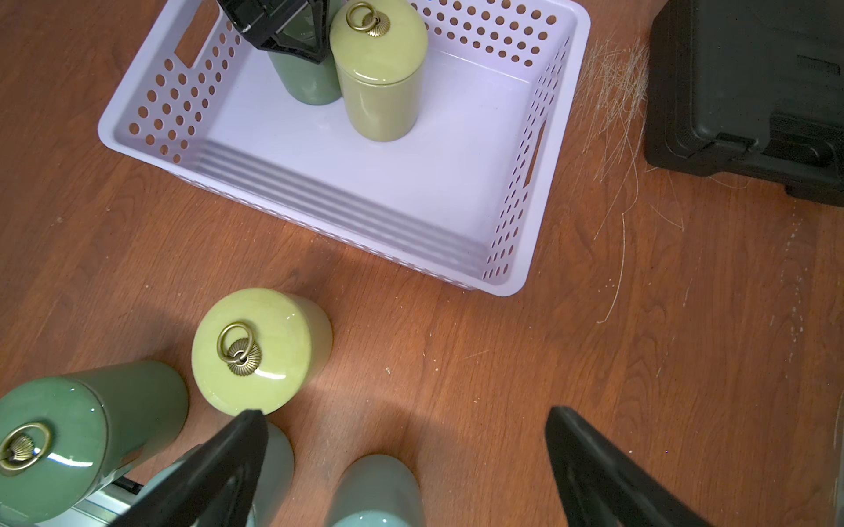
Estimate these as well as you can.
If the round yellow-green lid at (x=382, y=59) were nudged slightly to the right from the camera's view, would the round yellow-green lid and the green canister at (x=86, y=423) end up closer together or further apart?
further apart
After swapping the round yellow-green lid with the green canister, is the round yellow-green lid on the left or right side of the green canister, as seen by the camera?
left
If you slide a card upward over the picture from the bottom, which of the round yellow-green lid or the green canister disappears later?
the round yellow-green lid
